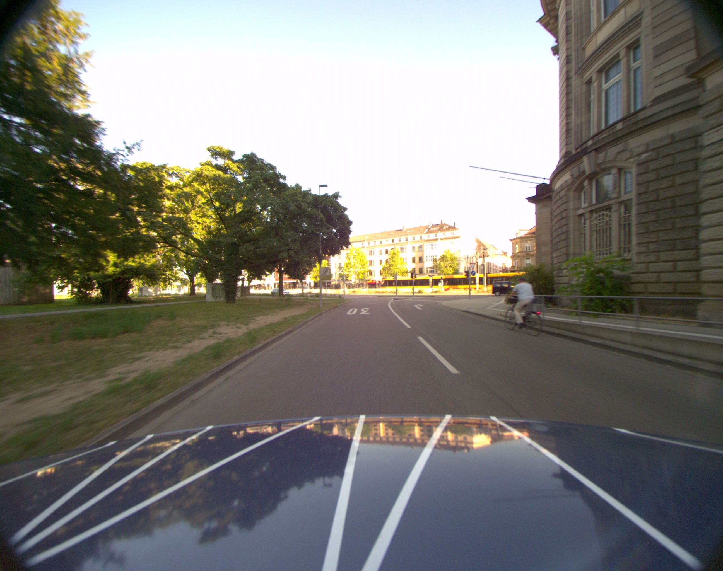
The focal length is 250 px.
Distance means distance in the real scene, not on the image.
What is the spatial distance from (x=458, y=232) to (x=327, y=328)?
68.9 m

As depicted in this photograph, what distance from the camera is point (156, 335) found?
320 inches

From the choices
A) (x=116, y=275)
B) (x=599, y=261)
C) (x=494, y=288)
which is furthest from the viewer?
(x=494, y=288)

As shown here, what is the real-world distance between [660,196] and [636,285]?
9.85 ft

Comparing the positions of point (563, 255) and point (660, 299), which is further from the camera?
point (563, 255)

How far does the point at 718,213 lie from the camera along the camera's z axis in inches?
240

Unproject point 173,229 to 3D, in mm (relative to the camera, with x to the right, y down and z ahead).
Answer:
(-9572, -2952, 12856)

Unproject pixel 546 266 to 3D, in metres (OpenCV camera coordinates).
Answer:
(9.32, -1.08, 12.87)

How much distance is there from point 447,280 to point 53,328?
54.5 metres

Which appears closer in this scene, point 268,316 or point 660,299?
point 660,299

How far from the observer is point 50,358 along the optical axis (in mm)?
5471

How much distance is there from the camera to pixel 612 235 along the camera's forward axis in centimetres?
998

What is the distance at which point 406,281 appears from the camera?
200 feet

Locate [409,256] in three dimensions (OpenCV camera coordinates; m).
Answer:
(14.45, -9.73, 78.78)

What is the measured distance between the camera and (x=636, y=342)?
5.55 metres

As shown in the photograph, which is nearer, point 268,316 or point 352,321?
point 352,321

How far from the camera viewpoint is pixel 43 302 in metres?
24.6

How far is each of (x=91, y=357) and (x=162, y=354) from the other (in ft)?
4.46

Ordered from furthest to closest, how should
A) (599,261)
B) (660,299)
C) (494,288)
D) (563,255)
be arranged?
(494,288) > (563,255) > (599,261) > (660,299)

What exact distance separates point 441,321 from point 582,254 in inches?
275

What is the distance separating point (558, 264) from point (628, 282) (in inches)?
146

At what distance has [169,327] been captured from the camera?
9292 millimetres

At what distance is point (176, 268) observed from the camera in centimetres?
2705
